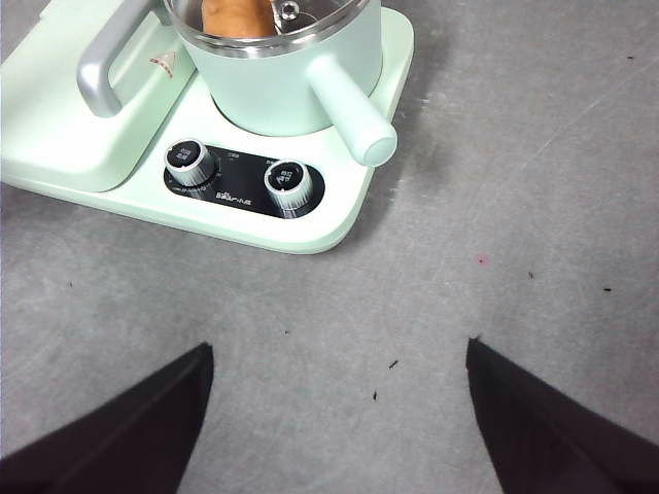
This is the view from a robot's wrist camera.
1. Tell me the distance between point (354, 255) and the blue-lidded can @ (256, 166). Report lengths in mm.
no blue-lidded can in this image
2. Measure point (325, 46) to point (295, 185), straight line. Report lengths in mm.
about 95 millimetres
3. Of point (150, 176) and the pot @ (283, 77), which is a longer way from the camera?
point (150, 176)
